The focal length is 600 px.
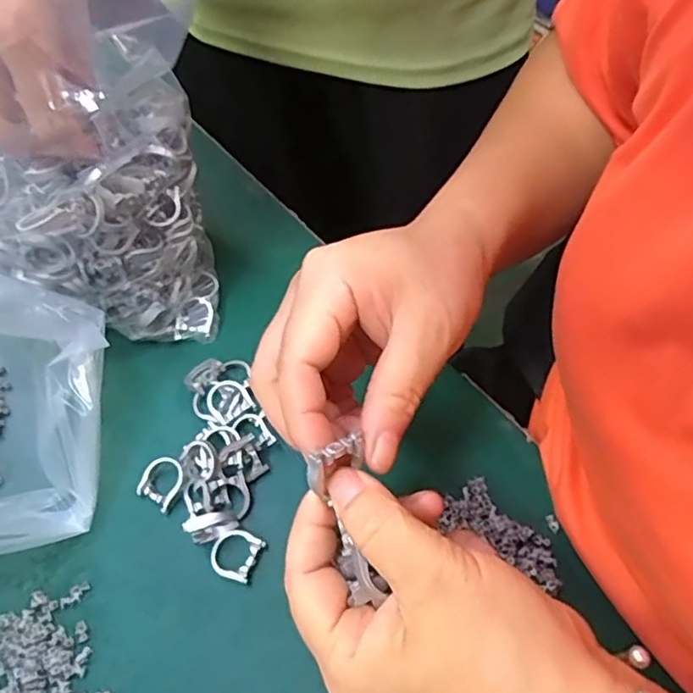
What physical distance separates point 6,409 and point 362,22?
33.0 centimetres

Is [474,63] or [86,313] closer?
[86,313]

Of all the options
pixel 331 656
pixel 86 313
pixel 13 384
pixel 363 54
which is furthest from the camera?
pixel 363 54

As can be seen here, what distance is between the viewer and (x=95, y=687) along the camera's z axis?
0.866 ft

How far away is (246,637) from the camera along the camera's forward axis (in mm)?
273

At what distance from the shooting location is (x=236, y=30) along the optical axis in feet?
1.411

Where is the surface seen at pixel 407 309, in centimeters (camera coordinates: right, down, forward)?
(2.3, -1.4, 22.6)

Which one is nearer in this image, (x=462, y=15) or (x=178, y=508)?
(x=178, y=508)

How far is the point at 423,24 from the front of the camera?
386 mm

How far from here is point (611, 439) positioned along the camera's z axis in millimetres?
218

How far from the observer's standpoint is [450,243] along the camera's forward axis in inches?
9.51

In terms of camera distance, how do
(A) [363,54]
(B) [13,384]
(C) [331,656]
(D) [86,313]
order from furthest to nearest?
(A) [363,54] → (B) [13,384] → (D) [86,313] → (C) [331,656]

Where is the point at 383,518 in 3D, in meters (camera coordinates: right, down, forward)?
(0.012, 0.057, 0.197)

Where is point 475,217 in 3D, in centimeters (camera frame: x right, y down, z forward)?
(5.5, -5.5, 25.6)

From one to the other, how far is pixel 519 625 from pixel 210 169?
361mm

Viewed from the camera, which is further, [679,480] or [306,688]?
[306,688]

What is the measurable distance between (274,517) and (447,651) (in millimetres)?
146

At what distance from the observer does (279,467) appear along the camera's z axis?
31.9 cm

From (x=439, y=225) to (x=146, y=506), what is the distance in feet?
0.667

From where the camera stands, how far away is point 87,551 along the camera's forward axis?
0.983 feet

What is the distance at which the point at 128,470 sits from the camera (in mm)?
319

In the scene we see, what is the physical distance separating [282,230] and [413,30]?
157 millimetres

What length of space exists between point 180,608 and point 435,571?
0.503ft
